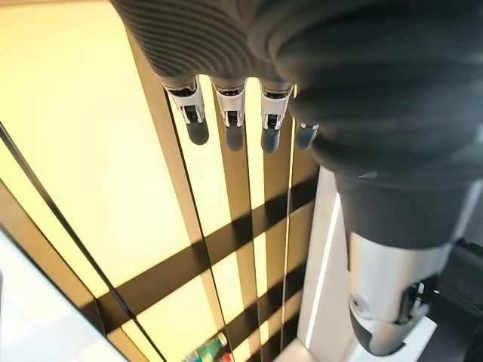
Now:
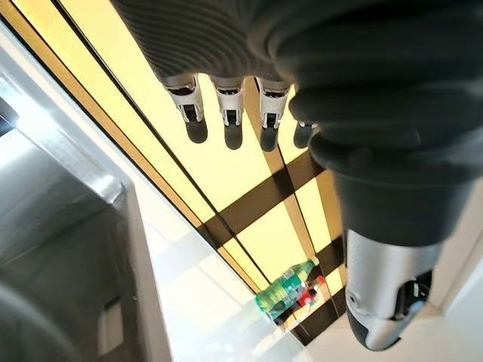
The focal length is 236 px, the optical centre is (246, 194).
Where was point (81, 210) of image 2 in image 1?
out of view
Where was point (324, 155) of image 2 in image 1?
on the gripper
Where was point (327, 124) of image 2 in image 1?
on the gripper
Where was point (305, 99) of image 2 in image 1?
on the gripper
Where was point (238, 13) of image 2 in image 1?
on the gripper
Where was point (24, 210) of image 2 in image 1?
out of view
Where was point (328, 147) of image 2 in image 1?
on the gripper
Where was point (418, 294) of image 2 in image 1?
on the gripper
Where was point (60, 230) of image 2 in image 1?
out of view
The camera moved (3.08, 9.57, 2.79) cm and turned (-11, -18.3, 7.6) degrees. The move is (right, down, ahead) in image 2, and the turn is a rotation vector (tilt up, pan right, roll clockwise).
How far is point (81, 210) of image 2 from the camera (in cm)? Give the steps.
In image 1: out of view, so can't triangulate
Depth by eye: about 34.2 cm
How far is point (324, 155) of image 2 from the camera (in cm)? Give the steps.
In image 1: it moves with the camera, so can't triangulate
Depth by eye: about 7.5 cm
